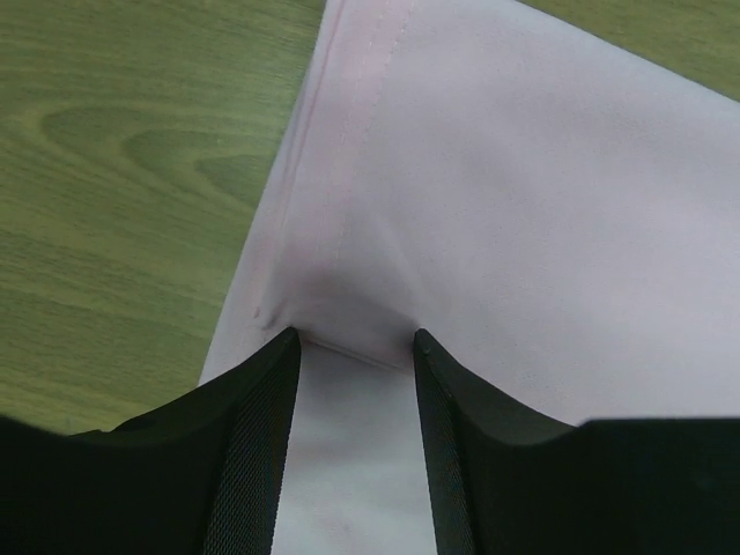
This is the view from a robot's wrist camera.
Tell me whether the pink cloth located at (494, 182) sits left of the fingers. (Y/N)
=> N.
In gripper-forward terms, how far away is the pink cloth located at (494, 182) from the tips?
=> 31 mm.
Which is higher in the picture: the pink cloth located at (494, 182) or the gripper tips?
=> The pink cloth located at (494, 182).
